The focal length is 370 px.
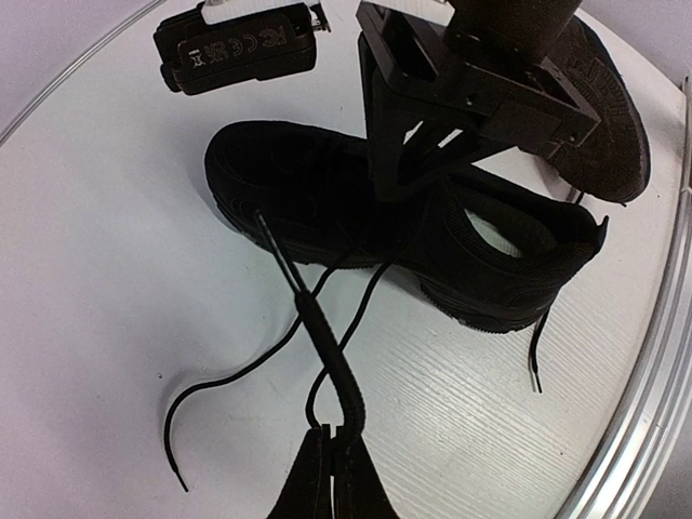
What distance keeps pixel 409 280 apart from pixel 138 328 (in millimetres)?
216

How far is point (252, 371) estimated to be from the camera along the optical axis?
0.831ft

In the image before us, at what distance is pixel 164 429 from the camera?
0.769 feet

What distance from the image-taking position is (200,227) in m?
0.286

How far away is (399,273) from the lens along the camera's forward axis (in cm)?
27.9

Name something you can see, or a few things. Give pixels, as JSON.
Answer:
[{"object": "lace", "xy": [354, 323]}]

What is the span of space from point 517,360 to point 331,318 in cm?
15.2

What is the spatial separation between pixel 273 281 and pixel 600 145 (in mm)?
293

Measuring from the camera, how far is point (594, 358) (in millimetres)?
261

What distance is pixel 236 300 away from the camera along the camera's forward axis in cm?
26.9

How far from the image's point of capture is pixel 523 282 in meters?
0.197

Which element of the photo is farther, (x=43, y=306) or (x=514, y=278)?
(x=43, y=306)

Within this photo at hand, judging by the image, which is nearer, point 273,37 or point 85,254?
point 273,37

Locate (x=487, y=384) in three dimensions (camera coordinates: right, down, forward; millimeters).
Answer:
(115, 101, 254)

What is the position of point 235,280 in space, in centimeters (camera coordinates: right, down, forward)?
(-7.8, 2.1, 27.4)

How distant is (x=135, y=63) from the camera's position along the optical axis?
1.143ft

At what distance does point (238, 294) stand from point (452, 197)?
6.67 inches

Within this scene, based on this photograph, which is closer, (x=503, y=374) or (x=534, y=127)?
(x=534, y=127)
